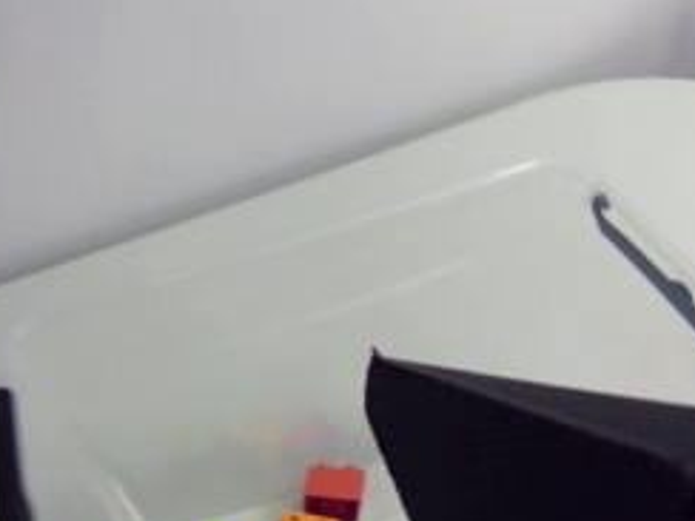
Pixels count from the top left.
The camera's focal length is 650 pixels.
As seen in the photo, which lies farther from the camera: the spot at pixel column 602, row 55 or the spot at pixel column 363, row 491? spot at pixel column 602, row 55
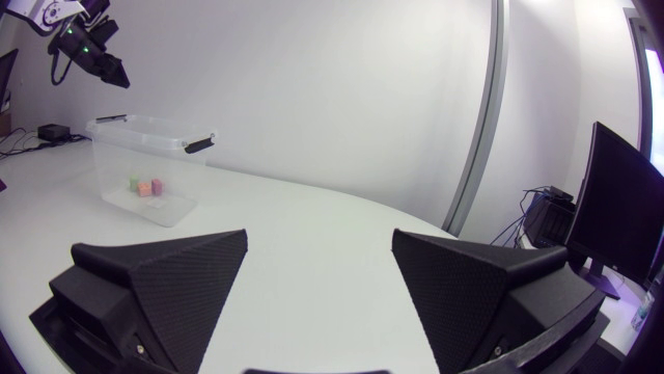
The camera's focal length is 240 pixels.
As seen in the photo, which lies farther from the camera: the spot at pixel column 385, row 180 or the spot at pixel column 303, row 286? spot at pixel column 385, row 180
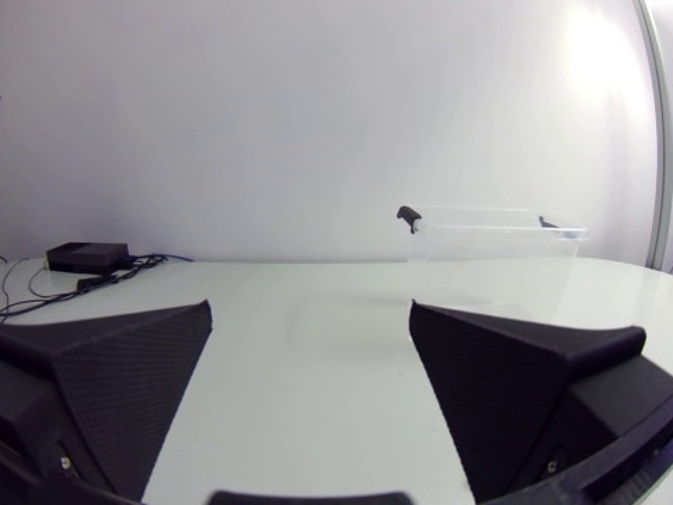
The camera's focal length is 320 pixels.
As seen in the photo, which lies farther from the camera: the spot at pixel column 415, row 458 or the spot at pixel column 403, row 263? spot at pixel column 403, row 263
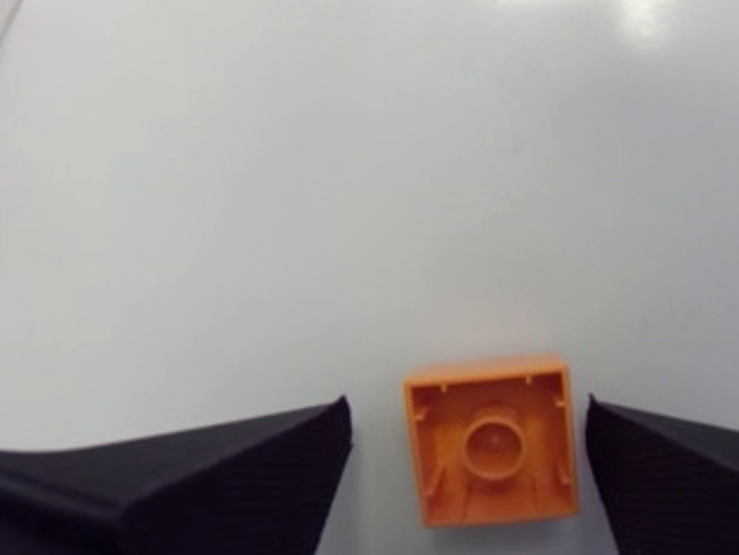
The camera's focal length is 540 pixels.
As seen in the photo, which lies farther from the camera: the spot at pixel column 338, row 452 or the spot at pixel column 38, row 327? spot at pixel column 38, row 327
